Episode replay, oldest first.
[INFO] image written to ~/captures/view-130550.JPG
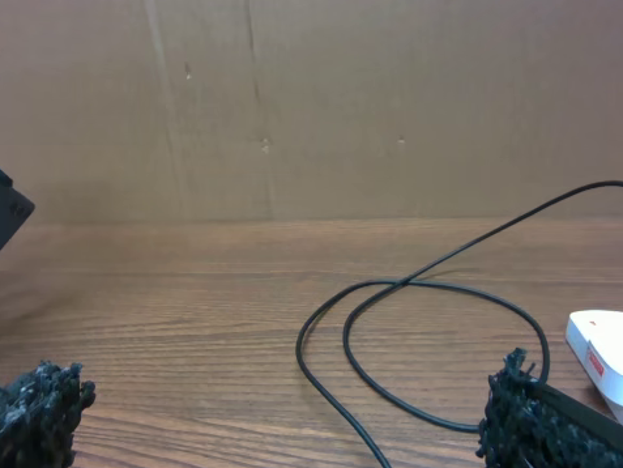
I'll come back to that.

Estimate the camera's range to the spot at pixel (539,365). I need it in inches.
13.9 inches.
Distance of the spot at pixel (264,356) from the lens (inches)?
15.2 inches.
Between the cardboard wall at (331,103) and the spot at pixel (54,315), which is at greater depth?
The cardboard wall at (331,103).
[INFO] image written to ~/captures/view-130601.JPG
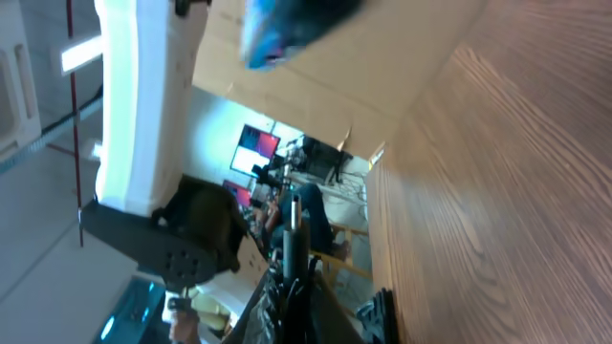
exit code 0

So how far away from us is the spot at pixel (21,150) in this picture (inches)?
87.0 inches.
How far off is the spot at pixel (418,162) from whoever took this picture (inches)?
24.7 inches.
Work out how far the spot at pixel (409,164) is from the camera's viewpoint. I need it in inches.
25.8 inches.
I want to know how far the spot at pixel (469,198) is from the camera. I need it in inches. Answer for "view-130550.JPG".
24.0 inches.
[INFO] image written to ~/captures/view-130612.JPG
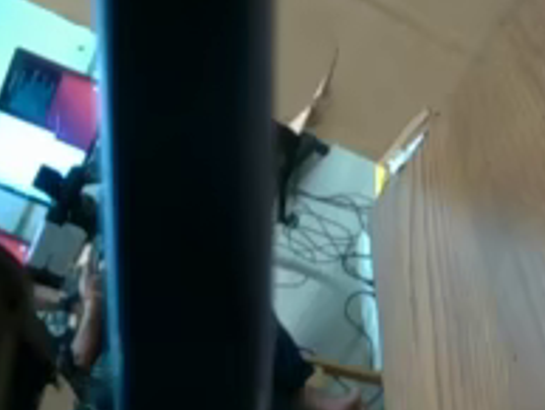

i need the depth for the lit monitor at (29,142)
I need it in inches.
110.5 inches.
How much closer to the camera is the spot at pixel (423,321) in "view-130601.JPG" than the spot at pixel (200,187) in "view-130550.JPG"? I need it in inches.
8.5 inches.
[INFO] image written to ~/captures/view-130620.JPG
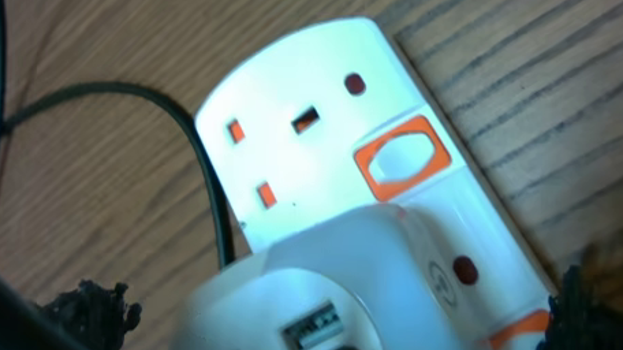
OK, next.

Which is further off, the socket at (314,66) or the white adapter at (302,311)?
The socket.
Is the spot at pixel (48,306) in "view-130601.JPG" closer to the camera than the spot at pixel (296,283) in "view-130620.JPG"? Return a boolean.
False
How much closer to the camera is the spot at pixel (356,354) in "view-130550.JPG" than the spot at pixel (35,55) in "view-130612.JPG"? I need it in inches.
96.0 inches.
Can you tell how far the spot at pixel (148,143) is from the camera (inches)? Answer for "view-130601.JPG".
9.3 inches.
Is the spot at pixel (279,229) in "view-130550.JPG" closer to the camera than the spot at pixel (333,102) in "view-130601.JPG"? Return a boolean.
True
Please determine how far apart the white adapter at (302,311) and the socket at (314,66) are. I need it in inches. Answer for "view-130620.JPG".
2.7 inches.
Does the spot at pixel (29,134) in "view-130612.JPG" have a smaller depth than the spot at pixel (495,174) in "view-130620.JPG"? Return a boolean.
False
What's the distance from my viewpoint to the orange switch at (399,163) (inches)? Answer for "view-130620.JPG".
4.5 inches.
